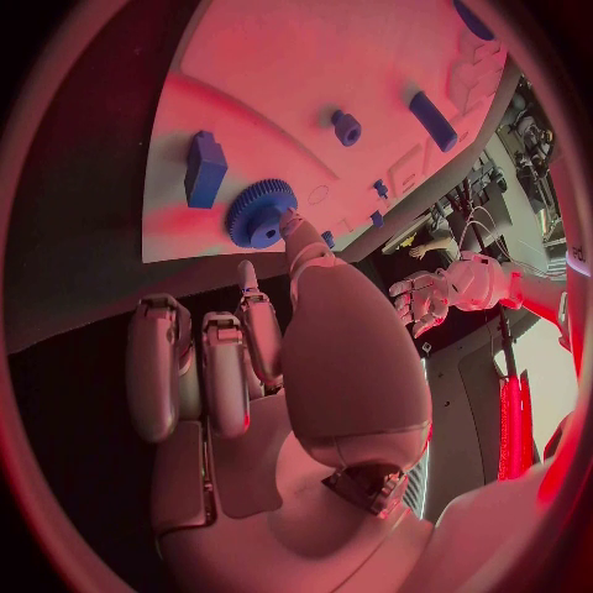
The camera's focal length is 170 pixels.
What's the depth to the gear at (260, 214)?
About 11.5 centimeters

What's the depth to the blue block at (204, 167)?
About 5.3 centimeters

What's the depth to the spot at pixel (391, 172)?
About 16.7 centimeters

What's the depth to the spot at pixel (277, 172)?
About 10.7 centimeters

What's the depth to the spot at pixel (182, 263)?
About 14.0 centimeters

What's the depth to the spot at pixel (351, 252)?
About 49.5 centimeters

